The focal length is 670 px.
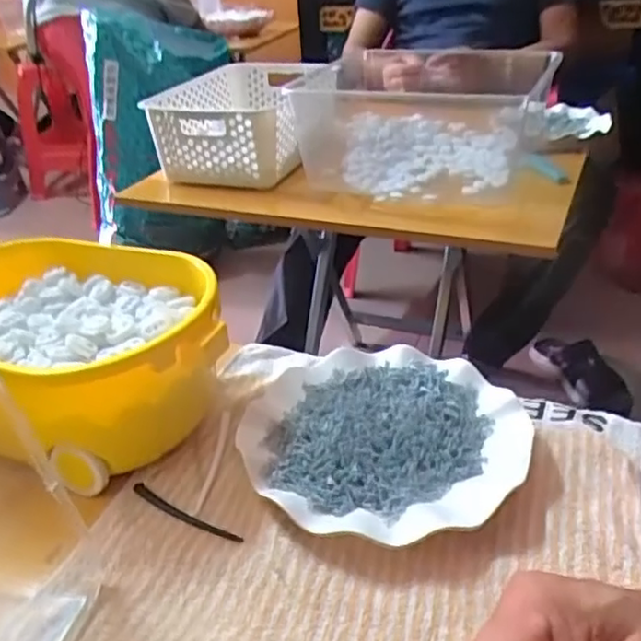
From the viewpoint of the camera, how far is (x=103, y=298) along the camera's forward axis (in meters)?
0.509

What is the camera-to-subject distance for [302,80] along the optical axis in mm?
1074

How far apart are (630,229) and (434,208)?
1049mm

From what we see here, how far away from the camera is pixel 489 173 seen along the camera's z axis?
0.947 meters

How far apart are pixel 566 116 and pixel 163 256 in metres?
0.863

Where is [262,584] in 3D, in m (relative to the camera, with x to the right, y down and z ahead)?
(-0.032, 0.145, 0.367)

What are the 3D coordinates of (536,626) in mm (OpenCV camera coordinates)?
(82, 117, 256)

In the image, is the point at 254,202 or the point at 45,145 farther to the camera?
the point at 45,145

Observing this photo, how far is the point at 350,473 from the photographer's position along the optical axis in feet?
1.378

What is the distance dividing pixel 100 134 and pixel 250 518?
1426 millimetres

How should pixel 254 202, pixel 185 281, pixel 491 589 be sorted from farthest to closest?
pixel 254 202
pixel 185 281
pixel 491 589

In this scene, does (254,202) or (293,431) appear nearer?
(293,431)

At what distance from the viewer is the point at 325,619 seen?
35.0 centimetres

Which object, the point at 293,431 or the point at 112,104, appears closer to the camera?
the point at 293,431

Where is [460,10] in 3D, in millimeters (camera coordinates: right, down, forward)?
(322, -711, 1538)

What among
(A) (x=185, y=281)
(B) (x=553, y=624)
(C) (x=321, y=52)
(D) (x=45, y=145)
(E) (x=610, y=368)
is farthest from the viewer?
(D) (x=45, y=145)

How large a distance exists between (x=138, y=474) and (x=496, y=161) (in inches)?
28.48

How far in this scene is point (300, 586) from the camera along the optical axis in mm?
364

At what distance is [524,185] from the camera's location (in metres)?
0.919

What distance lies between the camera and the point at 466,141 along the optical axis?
1033 mm

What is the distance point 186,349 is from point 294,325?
1.060 m

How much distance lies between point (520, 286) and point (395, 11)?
804 millimetres

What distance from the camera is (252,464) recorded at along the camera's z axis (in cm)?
42.1
